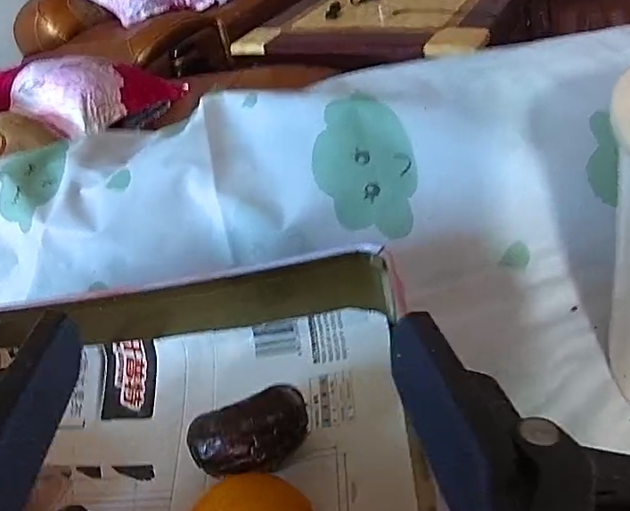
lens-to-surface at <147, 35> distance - 191.9 centimetres
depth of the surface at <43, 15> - 212.4 centimetres
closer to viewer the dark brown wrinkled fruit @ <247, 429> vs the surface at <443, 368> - the surface at <443, 368>
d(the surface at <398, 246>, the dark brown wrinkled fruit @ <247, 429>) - 11.0 centimetres
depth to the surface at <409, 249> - 23.3 centimetres
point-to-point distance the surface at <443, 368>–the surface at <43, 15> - 263.8 centimetres
